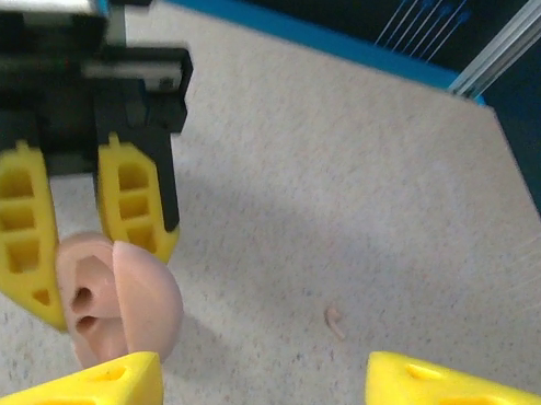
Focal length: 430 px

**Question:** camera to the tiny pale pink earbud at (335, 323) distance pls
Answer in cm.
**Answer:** 41.7

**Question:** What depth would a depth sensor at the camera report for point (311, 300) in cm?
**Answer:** 42.3

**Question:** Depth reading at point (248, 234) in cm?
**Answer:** 43.6

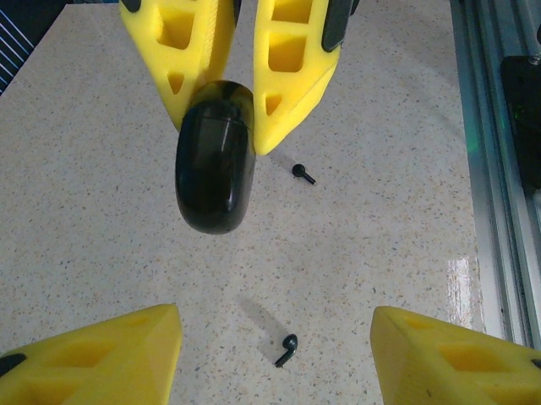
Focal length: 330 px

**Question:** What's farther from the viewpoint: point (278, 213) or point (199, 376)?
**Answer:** point (278, 213)

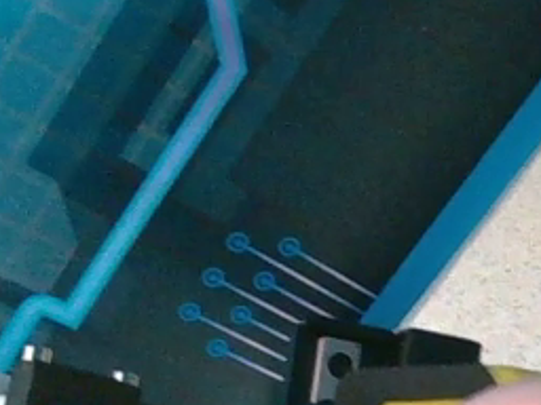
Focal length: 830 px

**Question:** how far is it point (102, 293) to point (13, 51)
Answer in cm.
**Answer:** 19.4

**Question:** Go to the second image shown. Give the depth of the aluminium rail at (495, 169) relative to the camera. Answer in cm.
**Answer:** 37.1

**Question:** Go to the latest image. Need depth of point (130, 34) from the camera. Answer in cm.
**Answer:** 62.9

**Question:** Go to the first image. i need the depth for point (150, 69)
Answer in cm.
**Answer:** 16.6

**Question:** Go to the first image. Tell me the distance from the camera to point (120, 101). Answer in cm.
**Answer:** 15.3

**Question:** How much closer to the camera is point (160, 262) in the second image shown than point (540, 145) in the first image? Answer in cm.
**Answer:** 32.0

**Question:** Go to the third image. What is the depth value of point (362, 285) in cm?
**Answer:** 73.4

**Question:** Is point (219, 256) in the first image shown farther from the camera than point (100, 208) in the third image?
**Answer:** No

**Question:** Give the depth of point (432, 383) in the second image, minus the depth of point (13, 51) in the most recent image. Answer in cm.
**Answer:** -56.3

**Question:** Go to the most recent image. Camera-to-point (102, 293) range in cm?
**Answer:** 69.2

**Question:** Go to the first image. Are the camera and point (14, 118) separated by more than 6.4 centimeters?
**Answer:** Yes

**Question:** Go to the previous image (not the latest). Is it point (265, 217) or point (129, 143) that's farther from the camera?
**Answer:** point (129, 143)

